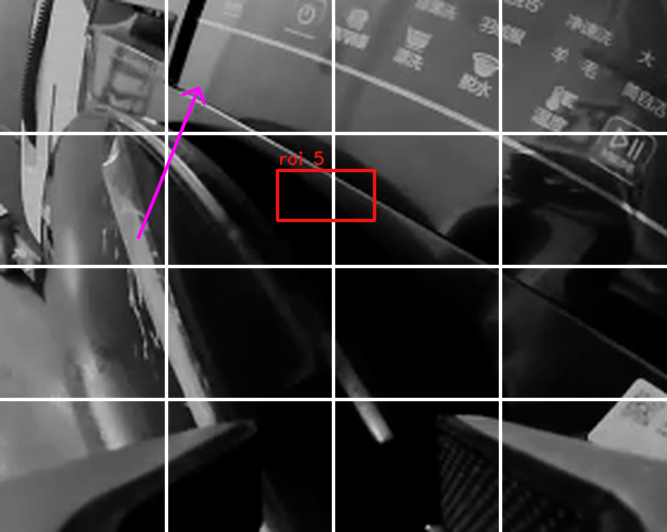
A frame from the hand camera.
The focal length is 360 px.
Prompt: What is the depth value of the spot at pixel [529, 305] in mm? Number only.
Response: 120

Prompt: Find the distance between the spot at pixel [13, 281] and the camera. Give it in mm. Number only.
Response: 809

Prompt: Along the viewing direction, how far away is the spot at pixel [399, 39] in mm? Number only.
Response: 118

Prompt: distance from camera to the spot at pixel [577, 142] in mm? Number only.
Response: 98

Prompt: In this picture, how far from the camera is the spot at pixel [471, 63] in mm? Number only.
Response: 108

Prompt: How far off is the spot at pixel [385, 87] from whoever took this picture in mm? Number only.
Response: 125

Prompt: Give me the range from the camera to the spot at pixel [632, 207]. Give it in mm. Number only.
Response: 95

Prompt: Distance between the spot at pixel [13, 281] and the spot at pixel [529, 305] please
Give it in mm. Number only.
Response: 1170

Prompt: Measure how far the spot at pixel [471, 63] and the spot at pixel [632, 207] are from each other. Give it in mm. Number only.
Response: 72

